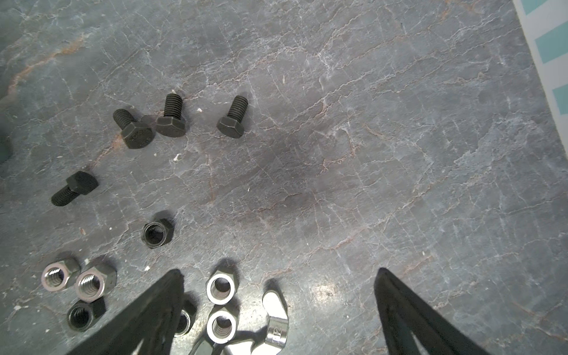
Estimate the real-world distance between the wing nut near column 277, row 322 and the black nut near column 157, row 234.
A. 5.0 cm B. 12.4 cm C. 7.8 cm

B

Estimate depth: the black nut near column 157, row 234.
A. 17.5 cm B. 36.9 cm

A

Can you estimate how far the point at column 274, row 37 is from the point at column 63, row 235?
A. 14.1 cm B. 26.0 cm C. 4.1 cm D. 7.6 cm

B

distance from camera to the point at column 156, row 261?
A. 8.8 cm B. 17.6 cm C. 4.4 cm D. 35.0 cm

B

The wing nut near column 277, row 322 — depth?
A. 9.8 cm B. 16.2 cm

B

